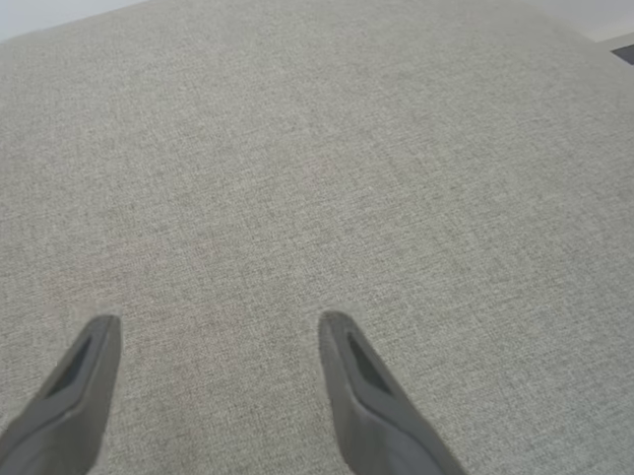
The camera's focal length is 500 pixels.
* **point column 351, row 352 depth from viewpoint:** 9.6 centimeters
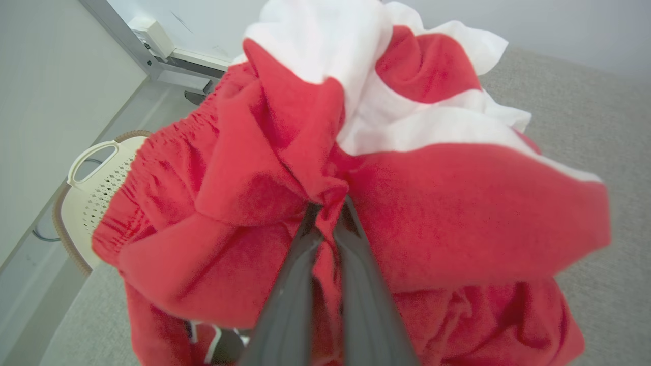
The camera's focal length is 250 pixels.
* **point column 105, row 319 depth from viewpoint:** 15.2 centimeters
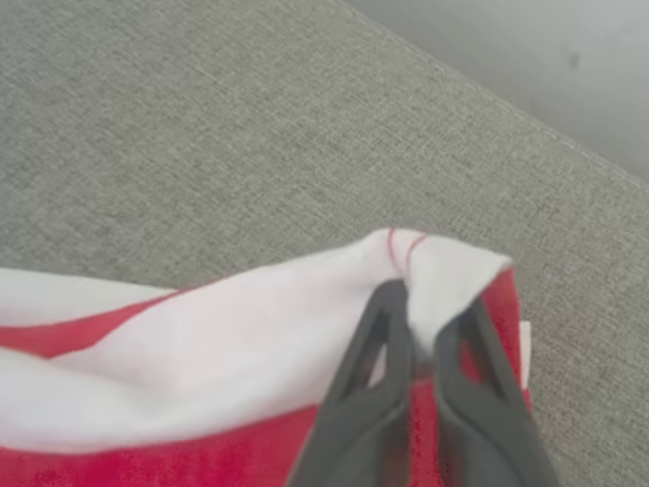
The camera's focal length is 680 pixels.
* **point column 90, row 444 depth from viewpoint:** 13.4 centimeters
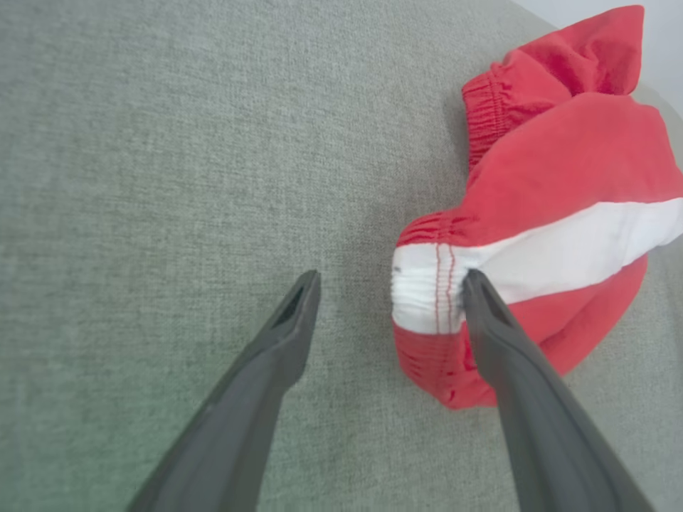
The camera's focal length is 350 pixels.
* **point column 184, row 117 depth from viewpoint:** 12.8 centimeters
